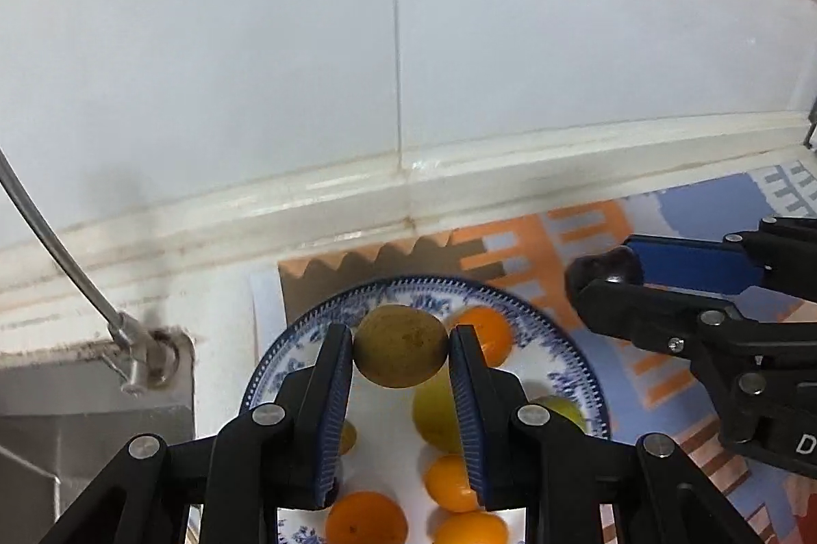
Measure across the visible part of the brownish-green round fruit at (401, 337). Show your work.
True span ≈ 2.4 cm
Opposite edges: (393, 387), (407, 306)
Span in pixels = sqrt((407 - 393)^2 + (387 - 306)^2) = 82 px
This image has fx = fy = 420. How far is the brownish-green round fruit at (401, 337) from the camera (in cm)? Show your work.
Distance from the camera = focal length * true span / span in pixels = 420 * 2.4 / 82 = 12.3 cm
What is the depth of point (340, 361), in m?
0.100
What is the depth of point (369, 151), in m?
0.305
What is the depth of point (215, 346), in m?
0.270
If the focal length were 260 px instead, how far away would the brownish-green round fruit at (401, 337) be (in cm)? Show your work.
Distance from the camera = focal length * true span / span in pixels = 260 * 2.4 / 82 = 7.6 cm
